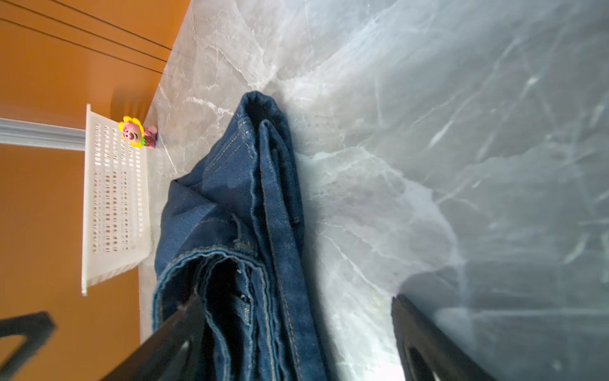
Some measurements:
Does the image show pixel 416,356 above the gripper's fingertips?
No
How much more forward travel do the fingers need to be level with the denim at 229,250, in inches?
1.0 inches
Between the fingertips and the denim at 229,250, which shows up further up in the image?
The denim at 229,250
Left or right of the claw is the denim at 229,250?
Left
